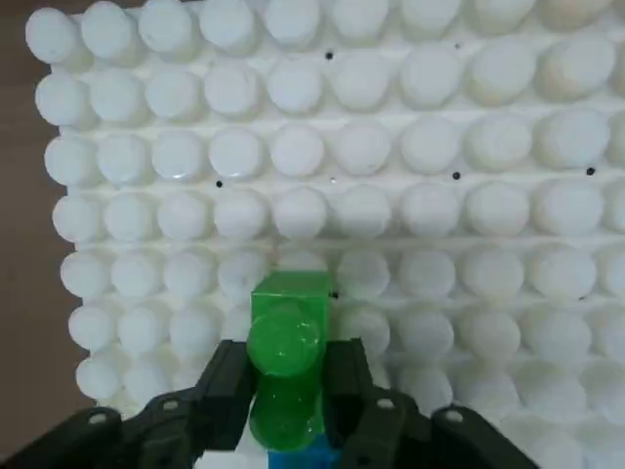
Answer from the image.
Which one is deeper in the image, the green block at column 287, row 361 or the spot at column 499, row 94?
The spot at column 499, row 94.
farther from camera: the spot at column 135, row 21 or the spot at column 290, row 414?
The spot at column 135, row 21.
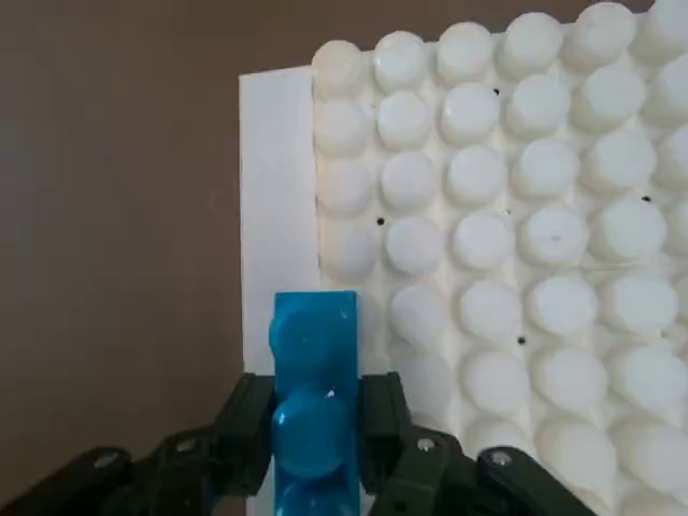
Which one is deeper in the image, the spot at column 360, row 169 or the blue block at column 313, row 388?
The spot at column 360, row 169.
